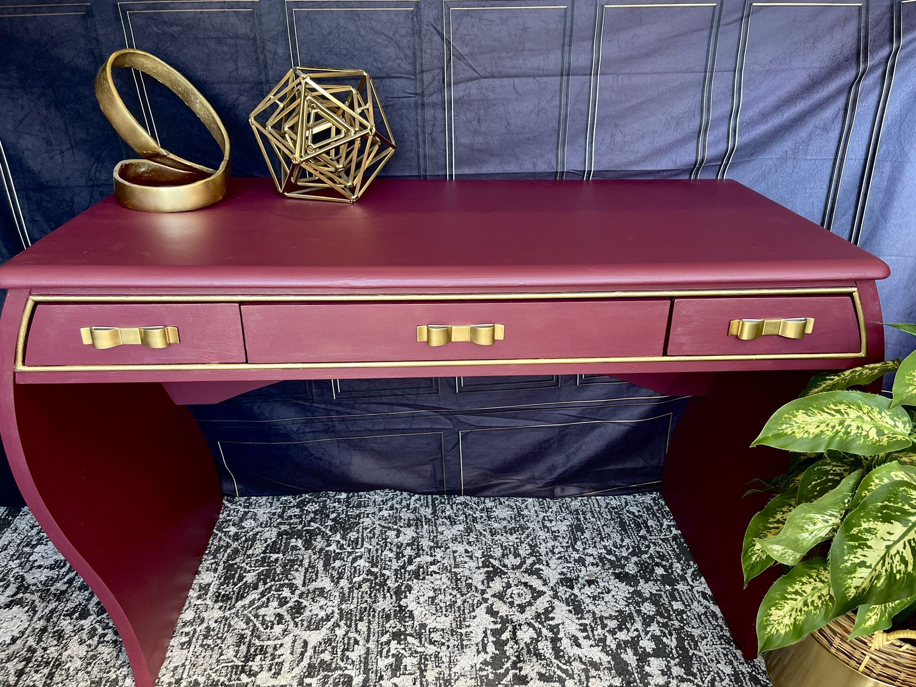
depth from camera for the gold geometric sculpture at pixel (323, 133)
Report lengths in centimetres. Digits only.
Answer:
146.1
Estimate the distance between the camera and the point at (146, 340). Report lengths in centimetres. Digits only.
Answer:
114.1
Give the depth of the gold abstract loop sculpture at pixel (158, 163) relative to the camera. Report lengths in centimetres. Digits only.
Answer:
141.5
Measure the straight-line distance from the gold abstract loop sculpture at pixel (158, 163) to the desk drawer at pixel (407, 317). Report lengths in centimetres. Digits only.
Answer:
55.0
